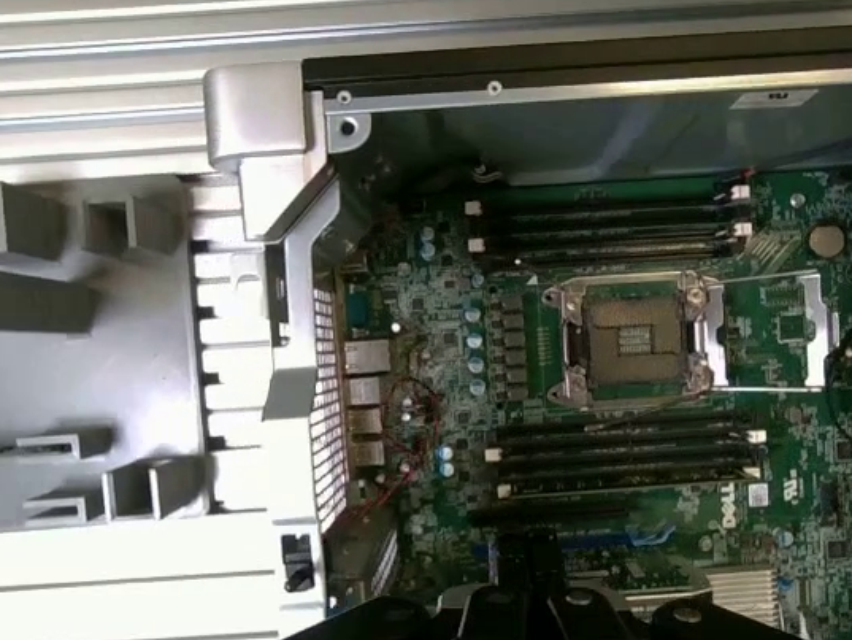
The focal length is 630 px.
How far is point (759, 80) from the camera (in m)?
0.21
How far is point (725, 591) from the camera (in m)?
0.36
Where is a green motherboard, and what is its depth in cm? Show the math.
Pixel: (475, 323)
Endpoints: (381, 429), (827, 414)
Span in the image = sqrt((827 - 381)^2 + (429 - 414)^2) = 446 px
True span: about 25.9 cm
Depth = focal length * true span / span in the image = 630 * 25.9 / 446 = 36.6 cm
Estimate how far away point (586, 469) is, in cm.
35.9
